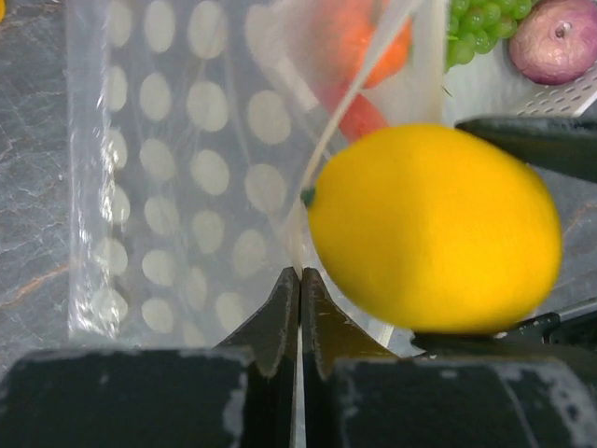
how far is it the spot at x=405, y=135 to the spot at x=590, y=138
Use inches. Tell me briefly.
The distance separating the spot at x=405, y=135 and the spot at x=590, y=138 is roughly 1.9 inches.
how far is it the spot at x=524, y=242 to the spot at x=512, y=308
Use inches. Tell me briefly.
The distance separating the spot at x=524, y=242 and the spot at x=512, y=308 is roughly 0.8 inches.
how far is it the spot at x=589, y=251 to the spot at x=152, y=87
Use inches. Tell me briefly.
The distance separating the spot at x=589, y=251 and the spot at x=152, y=87 is roughly 19.6 inches.
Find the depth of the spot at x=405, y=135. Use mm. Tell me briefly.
In this image, the depth of the spot at x=405, y=135 is roughly 114 millimetres.
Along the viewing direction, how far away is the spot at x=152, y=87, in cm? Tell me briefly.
Along the camera's viewing axis, the spot at x=152, y=87 is 31.2 centimetres out.
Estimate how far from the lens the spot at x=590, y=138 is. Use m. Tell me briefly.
The spot at x=590, y=138 lies at roughly 0.105 metres from the camera.
